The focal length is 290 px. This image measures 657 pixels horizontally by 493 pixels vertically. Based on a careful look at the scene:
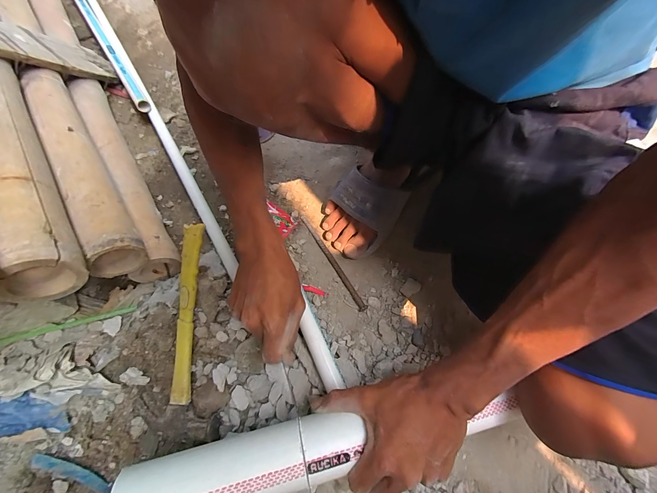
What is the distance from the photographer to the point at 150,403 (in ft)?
1.286

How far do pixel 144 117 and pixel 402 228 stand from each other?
631mm

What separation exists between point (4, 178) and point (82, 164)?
0.328 feet

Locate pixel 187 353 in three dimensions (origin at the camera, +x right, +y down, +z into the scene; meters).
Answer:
(-0.184, 0.139, 0.380)

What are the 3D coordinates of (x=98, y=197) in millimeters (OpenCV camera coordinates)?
(-300, -64, 381)

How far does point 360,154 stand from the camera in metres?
0.576

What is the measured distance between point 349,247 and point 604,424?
0.342 meters

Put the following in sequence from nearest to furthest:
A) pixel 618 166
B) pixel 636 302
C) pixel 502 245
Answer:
pixel 636 302, pixel 618 166, pixel 502 245

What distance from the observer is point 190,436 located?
1.187ft

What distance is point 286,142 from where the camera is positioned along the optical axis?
1.972 feet

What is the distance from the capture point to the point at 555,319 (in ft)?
0.701

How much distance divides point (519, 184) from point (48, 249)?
1.577ft

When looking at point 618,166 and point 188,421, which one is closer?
point 618,166

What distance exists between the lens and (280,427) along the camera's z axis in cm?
29.9

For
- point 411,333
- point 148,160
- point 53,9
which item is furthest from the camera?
point 53,9

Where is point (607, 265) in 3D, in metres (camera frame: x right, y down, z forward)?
(0.184, 0.012, 0.192)

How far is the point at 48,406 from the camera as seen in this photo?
0.372m

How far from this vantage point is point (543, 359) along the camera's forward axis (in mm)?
227

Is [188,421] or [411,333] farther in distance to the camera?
[411,333]

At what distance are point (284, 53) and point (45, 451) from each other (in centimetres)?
52.5

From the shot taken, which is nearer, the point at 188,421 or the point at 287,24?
the point at 287,24

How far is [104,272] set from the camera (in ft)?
1.246

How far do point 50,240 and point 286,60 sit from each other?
0.306 m
